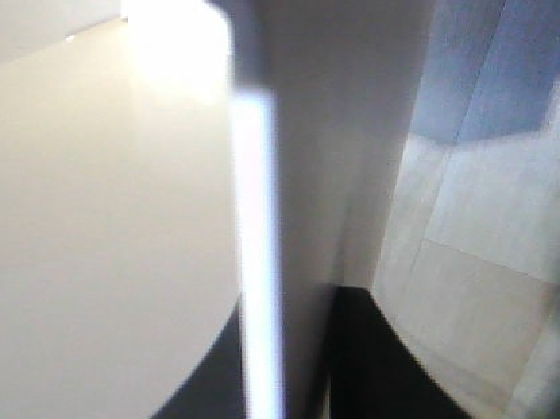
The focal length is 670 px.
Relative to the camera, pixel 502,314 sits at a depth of 24.9 in.
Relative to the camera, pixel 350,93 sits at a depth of 4.0 in.
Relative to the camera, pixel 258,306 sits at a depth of 3.4 in.
